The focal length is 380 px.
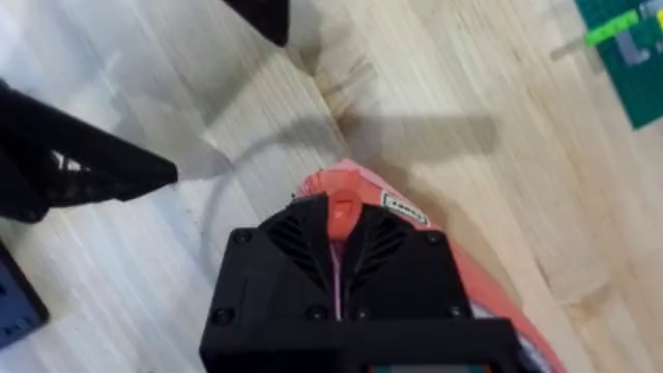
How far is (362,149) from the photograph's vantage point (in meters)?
0.298

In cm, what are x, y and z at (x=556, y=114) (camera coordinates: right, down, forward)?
(17.1, -5.2, 29.3)

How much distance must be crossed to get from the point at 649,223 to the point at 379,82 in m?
0.243

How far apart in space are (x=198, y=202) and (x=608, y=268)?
33.6cm

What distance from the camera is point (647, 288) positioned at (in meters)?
0.308

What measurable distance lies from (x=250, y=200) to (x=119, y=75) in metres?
0.139

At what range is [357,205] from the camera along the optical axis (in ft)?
0.616

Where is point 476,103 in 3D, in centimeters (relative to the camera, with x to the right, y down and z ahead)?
(10.8, -6.0, 29.3)

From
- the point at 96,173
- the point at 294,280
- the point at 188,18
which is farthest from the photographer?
the point at 188,18

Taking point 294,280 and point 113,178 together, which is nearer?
point 294,280

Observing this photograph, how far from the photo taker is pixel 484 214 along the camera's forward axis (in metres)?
0.303

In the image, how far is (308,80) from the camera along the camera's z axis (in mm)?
292

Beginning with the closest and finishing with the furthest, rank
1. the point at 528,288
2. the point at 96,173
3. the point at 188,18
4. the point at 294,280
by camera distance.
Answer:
1. the point at 294,280
2. the point at 96,173
3. the point at 188,18
4. the point at 528,288

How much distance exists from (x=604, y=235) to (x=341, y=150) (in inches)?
8.73

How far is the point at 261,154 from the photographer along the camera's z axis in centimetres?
29.9

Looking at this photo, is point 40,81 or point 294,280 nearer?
point 294,280

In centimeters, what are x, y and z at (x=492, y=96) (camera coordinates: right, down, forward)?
(12.0, -6.5, 29.2)

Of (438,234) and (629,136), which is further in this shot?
(629,136)

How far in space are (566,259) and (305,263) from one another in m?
0.250

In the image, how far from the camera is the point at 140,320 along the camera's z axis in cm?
31.8

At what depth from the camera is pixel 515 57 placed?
0.947ft

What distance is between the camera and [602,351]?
31.5cm

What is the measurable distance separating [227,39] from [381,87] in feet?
0.405
